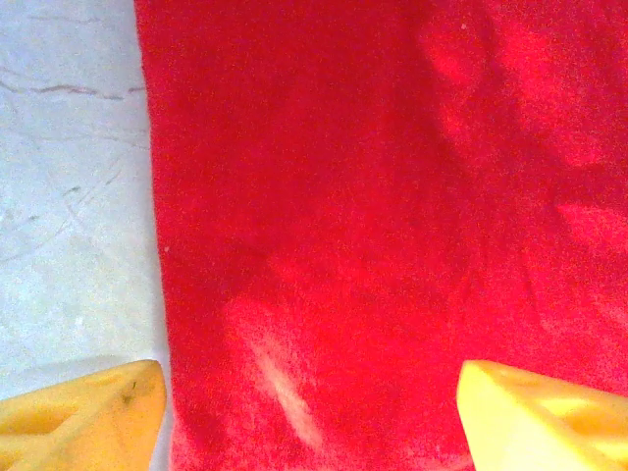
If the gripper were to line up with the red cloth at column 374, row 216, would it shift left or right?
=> Right for the red cloth at column 374, row 216.
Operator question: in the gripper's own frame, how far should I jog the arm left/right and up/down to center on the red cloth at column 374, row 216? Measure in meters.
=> Go 0.018 meters to the right and 0.030 meters up.
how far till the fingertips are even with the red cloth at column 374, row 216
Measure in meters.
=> About 0.032 meters along the axis.
